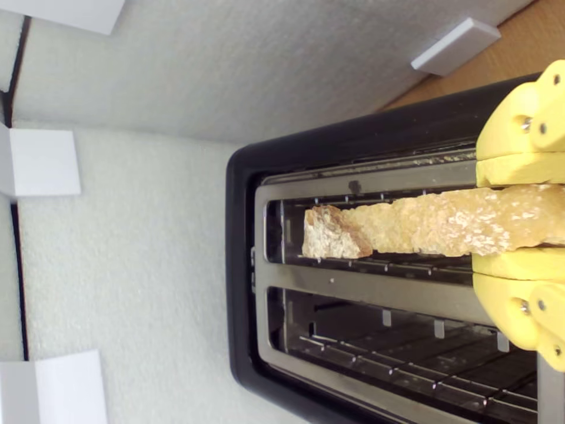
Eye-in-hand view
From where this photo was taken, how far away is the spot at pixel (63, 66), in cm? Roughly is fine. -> 39 cm
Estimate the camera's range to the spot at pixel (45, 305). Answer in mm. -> 387 mm
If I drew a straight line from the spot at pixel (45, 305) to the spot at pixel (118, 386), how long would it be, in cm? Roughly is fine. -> 10 cm
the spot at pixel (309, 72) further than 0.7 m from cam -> nope
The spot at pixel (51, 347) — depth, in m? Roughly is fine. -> 0.38 m
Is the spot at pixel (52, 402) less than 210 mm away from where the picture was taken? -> nope
